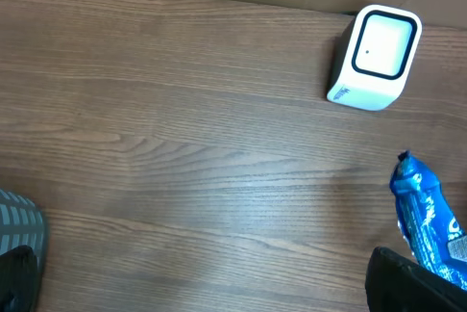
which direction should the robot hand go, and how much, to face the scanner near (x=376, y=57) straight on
24.3 centimeters to the right, 0.5 centimeters up

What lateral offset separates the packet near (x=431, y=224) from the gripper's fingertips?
23.4 centimeters to the right

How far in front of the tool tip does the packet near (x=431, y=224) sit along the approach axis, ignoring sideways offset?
17.6 centimeters

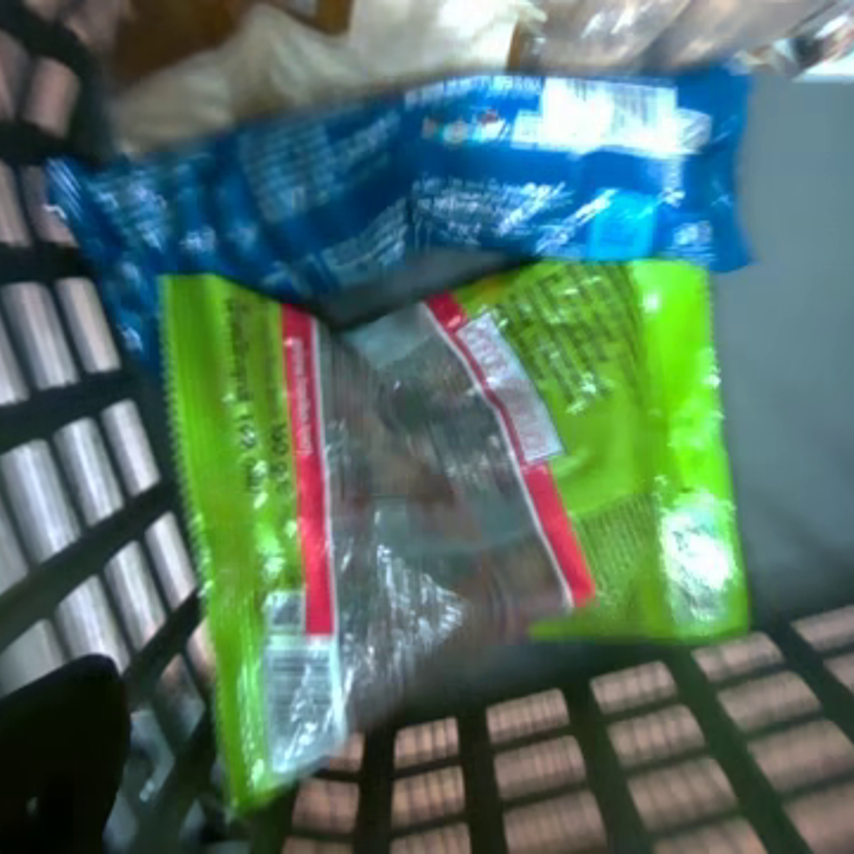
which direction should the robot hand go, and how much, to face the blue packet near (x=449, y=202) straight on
1.9 centimeters to the left, 3.4 centimeters up

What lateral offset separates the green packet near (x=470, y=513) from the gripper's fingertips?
1.4 centimeters to the left

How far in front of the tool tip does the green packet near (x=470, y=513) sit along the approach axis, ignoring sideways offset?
11.6 centimeters

